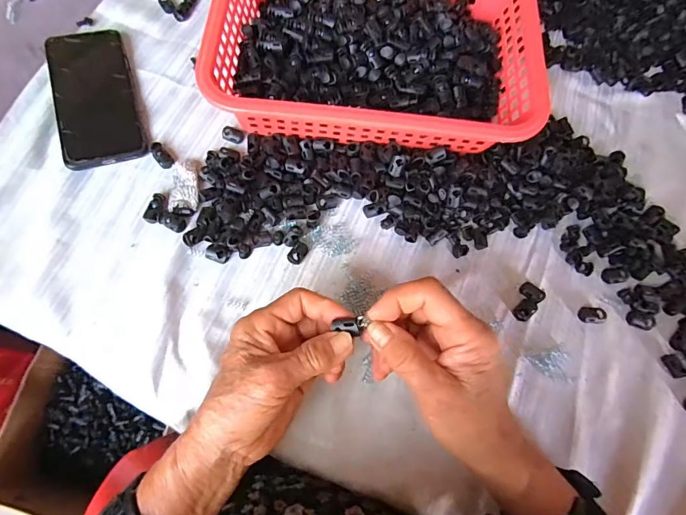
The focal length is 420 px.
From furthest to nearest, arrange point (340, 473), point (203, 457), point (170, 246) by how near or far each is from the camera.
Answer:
1. point (170, 246)
2. point (340, 473)
3. point (203, 457)

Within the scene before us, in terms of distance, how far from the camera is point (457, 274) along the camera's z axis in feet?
1.263

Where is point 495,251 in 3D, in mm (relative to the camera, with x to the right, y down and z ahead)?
(140, -6, 397)

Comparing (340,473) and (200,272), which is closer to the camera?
(340,473)

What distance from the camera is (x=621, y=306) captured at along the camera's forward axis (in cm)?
39.2

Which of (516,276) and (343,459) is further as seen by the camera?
(516,276)

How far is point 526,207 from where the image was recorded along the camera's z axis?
0.397m

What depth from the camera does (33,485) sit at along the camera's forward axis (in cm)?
62.7

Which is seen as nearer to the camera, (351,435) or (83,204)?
(351,435)

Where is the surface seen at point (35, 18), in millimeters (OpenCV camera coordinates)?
(-334, -259, 428)

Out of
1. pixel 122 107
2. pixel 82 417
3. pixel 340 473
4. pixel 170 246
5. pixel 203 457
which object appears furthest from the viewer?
pixel 82 417

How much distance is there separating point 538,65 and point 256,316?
326 millimetres

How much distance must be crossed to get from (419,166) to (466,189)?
0.048 meters

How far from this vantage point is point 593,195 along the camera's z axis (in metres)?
0.401

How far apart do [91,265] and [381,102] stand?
0.299m

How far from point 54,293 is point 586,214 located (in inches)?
19.09

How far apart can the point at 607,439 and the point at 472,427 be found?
189mm

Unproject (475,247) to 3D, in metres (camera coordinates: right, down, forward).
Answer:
(0.120, -0.010, 0.391)

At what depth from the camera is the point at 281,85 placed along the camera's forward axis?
38.4cm

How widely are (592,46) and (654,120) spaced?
0.105 m

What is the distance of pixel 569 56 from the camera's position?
47.1cm

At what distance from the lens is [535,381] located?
36.5 cm

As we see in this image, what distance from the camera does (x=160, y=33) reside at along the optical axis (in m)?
0.441
